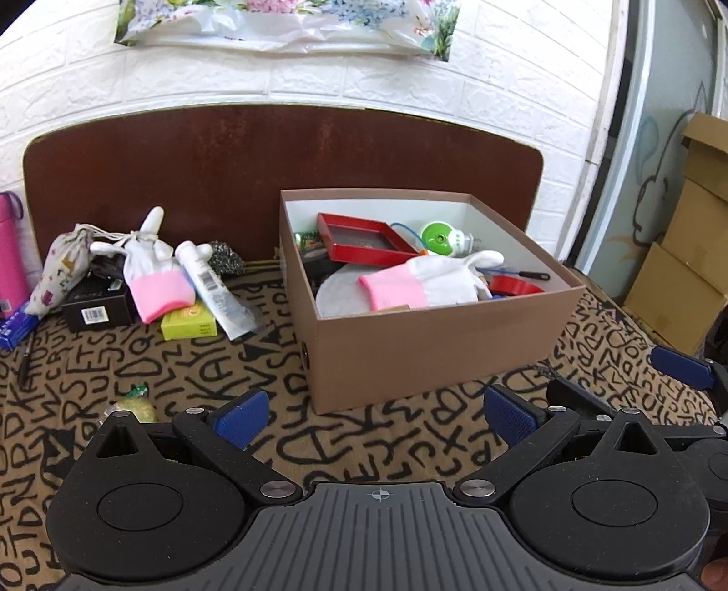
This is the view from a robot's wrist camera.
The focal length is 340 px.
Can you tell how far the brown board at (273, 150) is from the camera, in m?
around 0.385m

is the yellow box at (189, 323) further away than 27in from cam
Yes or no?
no

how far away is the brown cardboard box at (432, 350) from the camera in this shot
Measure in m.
around 0.288m

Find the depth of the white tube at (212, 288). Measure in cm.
around 35.0cm

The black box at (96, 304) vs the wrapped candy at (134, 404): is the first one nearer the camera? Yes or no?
no

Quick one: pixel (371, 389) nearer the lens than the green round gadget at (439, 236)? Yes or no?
yes

